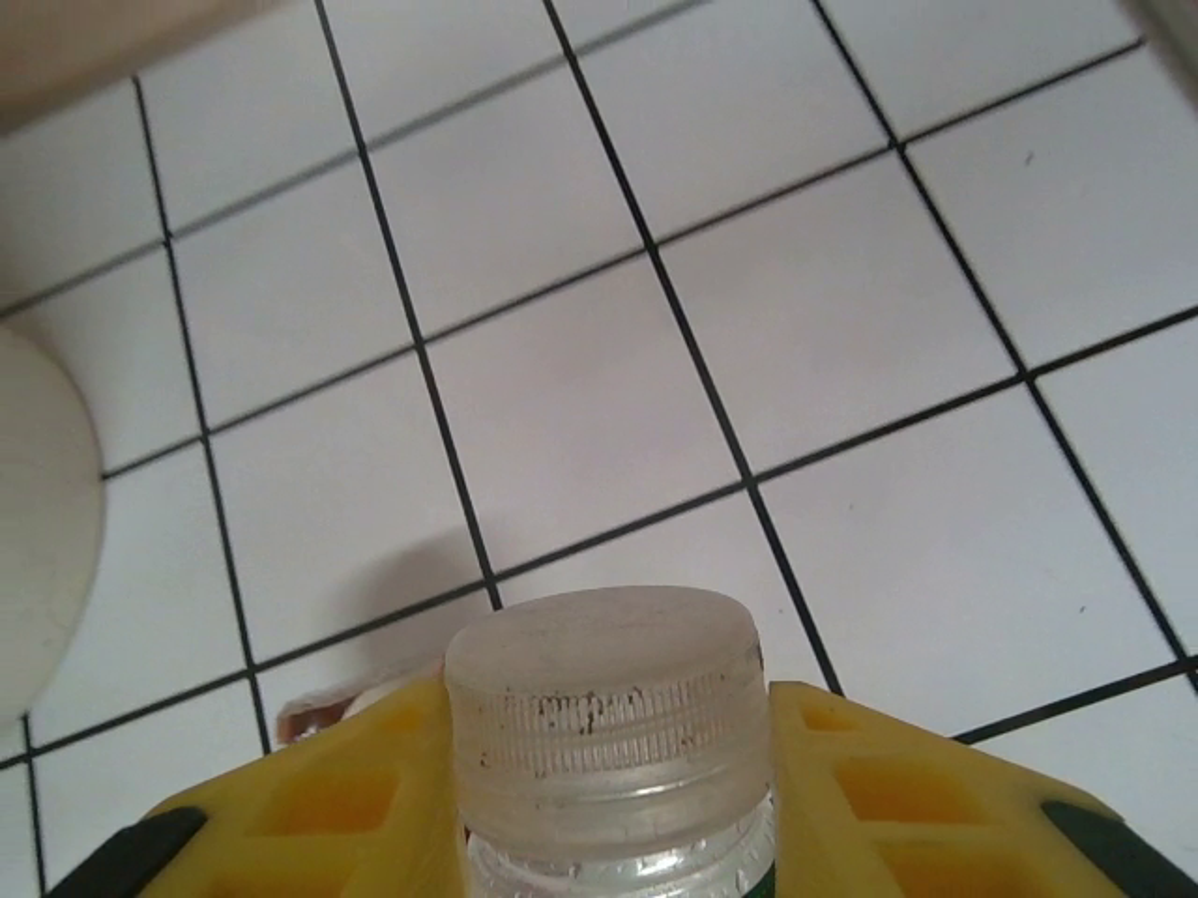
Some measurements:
The white cap has a width of 35 mm.
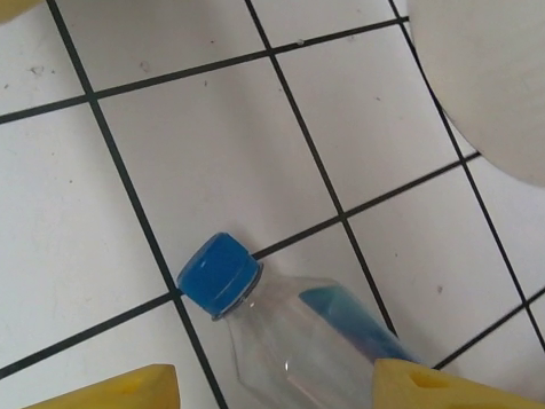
The blue cap has a width of 29 mm.
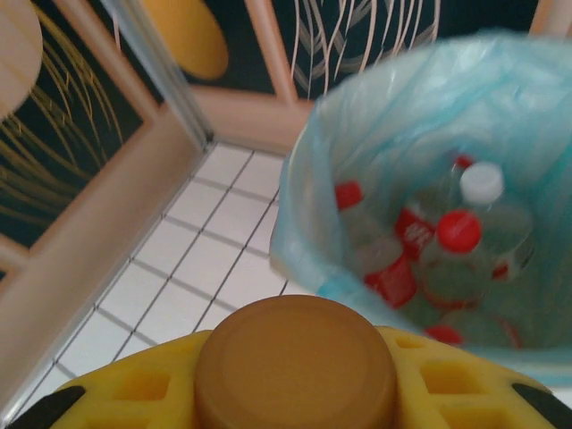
The red cap at <459, 225> has a width of 31 mm.
